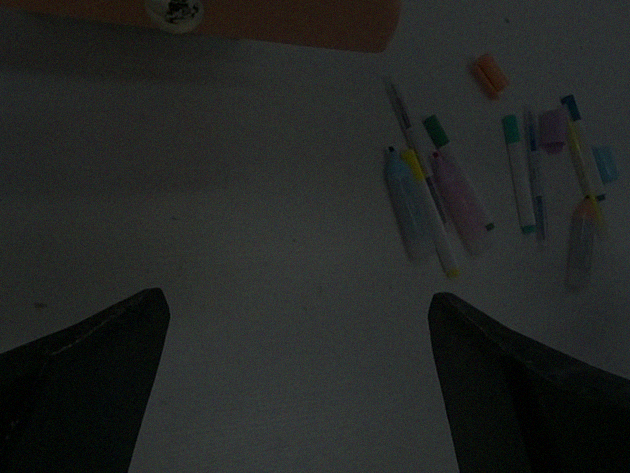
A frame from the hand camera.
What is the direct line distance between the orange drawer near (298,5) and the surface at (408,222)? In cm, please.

About 25.5 cm

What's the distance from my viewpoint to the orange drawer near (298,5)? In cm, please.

About 19.8 cm

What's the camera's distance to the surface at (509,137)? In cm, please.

About 49.4 cm

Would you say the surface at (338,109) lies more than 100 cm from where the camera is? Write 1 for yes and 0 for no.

0

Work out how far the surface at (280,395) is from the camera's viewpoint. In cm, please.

About 36.3 cm

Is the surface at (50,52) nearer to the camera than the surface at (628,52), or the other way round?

The surface at (50,52)

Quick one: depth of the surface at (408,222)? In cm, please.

About 42.2 cm

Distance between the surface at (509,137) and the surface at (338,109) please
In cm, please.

About 19.0 cm

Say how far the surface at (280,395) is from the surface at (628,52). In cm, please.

About 59.9 cm

